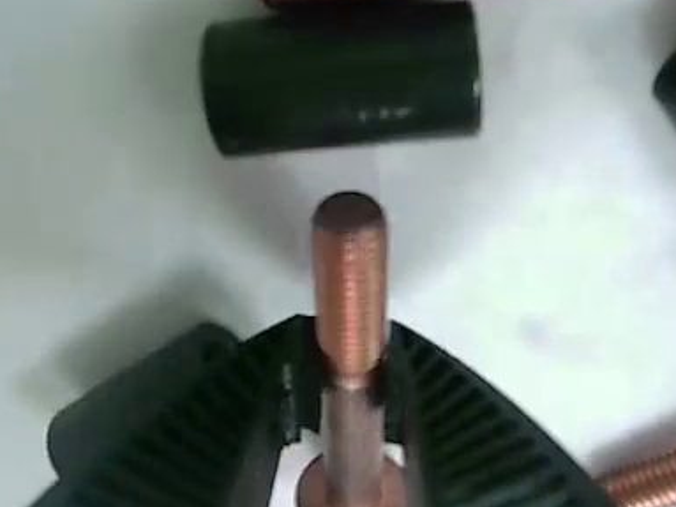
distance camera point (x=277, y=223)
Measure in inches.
4.8
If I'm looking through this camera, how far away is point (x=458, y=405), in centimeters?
10.7
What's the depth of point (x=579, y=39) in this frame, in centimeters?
10.2
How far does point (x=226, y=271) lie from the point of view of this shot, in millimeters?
127
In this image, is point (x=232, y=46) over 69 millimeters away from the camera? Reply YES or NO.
YES.
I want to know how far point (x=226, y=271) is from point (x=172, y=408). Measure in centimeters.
2.6
